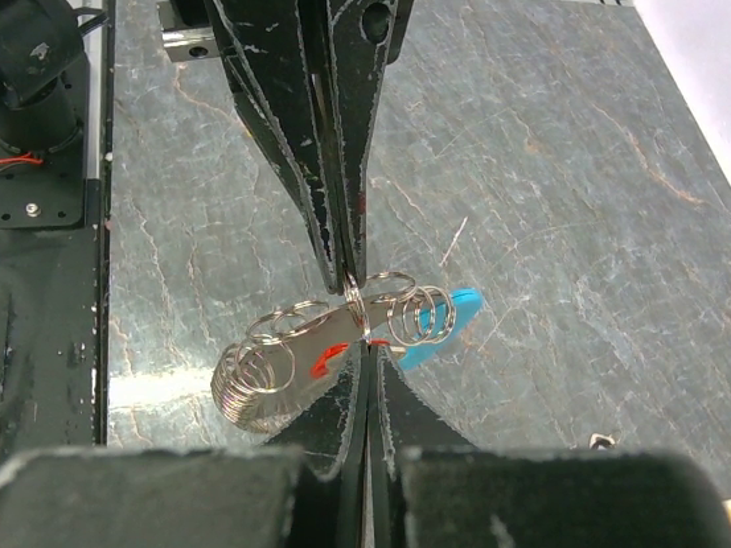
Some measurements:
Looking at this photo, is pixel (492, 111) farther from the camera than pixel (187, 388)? yes
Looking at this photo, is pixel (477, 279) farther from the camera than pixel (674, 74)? no
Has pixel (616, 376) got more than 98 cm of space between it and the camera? no
